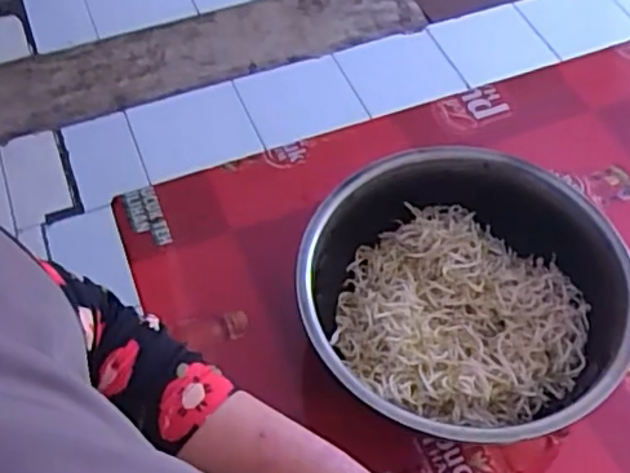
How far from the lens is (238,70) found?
2.013m

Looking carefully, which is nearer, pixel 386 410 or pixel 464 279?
pixel 386 410

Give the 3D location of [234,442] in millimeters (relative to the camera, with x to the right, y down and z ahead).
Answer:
(-43, 110, 391)

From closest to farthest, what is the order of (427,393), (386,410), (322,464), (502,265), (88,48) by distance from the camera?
(322,464) < (386,410) < (427,393) < (502,265) < (88,48)

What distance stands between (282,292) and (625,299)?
349 millimetres

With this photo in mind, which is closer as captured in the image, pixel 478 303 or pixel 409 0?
pixel 478 303

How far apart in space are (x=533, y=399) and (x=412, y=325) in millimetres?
128

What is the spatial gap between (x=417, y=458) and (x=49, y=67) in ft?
5.692

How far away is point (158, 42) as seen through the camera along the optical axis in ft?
6.704

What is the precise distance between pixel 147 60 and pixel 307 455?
178.2 centimetres

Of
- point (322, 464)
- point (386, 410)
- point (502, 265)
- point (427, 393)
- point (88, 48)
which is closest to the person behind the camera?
point (322, 464)

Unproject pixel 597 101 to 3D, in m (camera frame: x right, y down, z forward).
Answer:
(0.357, -0.171, 0.906)

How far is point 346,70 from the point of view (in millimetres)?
2047

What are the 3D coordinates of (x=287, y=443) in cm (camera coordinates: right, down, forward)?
(-1.5, 11.2, 39.5)

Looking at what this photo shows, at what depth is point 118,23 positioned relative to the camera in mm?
2290

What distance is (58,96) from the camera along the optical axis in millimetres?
1965

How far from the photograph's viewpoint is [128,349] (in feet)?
1.340

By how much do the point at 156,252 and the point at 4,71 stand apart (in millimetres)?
1504

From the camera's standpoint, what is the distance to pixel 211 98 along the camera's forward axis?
1993 mm

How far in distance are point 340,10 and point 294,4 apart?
136 mm

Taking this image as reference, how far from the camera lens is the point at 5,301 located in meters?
0.291

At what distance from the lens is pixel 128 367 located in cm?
40.7

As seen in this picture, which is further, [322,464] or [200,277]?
[200,277]
